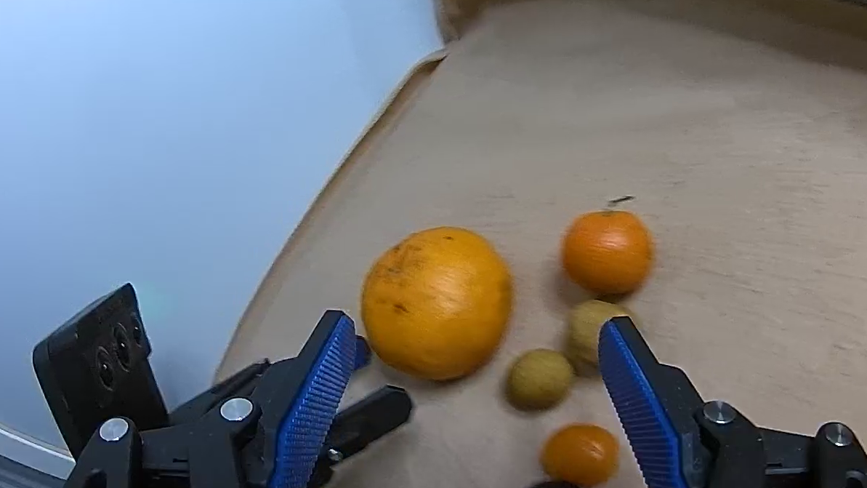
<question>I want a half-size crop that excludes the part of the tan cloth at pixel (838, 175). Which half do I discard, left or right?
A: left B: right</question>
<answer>B</answer>
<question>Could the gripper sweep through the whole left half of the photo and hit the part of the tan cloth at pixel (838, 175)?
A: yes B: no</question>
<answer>B</answer>
